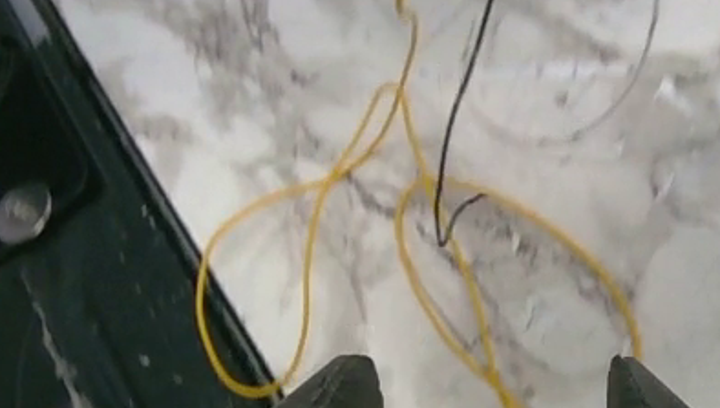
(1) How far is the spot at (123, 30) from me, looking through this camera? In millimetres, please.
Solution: I'd say 418 mm.
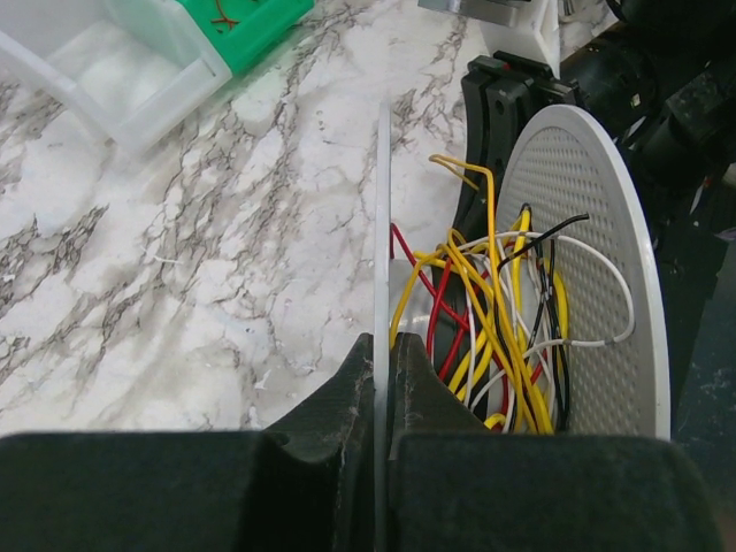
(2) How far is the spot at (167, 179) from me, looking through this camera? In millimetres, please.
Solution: I'd say 464 mm.
